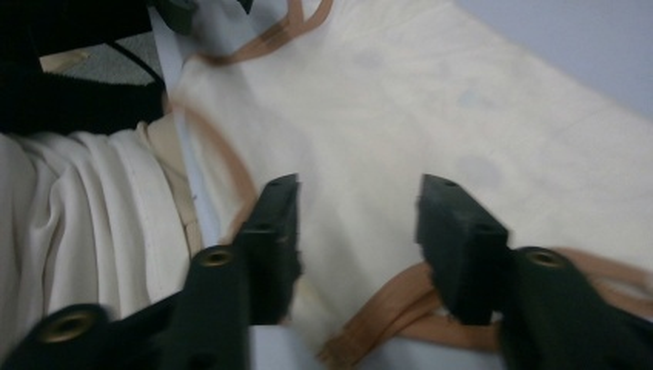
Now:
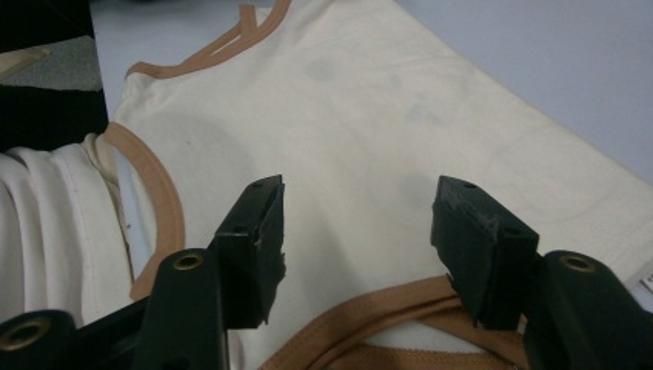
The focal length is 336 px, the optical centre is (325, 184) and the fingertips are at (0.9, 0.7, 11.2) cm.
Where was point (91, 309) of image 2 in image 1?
[155, 285]
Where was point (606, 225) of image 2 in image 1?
out of view
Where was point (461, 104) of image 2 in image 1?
[514, 88]
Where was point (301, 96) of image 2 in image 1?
[352, 82]
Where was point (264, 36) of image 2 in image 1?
[312, 27]
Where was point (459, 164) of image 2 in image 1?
[516, 145]
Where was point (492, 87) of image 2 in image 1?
[544, 71]
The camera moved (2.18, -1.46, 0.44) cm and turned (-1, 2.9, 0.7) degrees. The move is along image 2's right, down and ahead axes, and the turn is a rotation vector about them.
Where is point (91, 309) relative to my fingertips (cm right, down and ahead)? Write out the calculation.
Same point in image 1: (155, 285)
Lens distortion: small
With the camera's turn undone = (155, 285) rotated by (1, -2.9, -0.7) degrees = (135, 284)
Shift in x = 135 − 91 = 44 px
Pixels from centre = 135 − 325 = -190 px
Depth = (focal length × move right − pixels from centre × move ahead) ÷ shift = (336 × 2.18 − (-190) × 0.44) ÷ 44 = (732.48 − (-83.6)) ÷ 44 = 816.08 ÷ 44 = 18.5 cm
Right of the camera = (x − centre x) × depth ÷ focal length = (91 − 325) × 18.5 ÷ 336 = -12.9 cm
Down from the camera = (y − centre y) × depth ÷ focal length = (309 − 184) × 18.5 ÷ 336 = 6.9 cm
Offset = (right, down, depth) − fingertips = (-12.9, 6.9, 18.5) − (0.9, 0.7, 11.2) = (-13.8, 6.2, 7.3) cm
Would the fingertips close on that exact spot? no
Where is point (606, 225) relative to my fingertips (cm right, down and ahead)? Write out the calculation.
Same point in image 1: out of view, so can't triangulate
Estimated depth ≈ 15.7 cm
Right of the camera = (x − centre x) × depth ÷ focal length = (606 − 325) × 15.7 ÷ 336 = 13.1 cm
Down from the camera = (y − centre y) × depth ÷ focal length = (225 − 184) × 15.7 ÷ 336 = 1.9 cm
Offset = (right, down, depth) − fingertips = (13.1, 1.9, 15.7) − (0.9, 0.7, 11.2) = (12.2, 1.2, 4.5) cm
Would the fingertips close on that exact spot? no
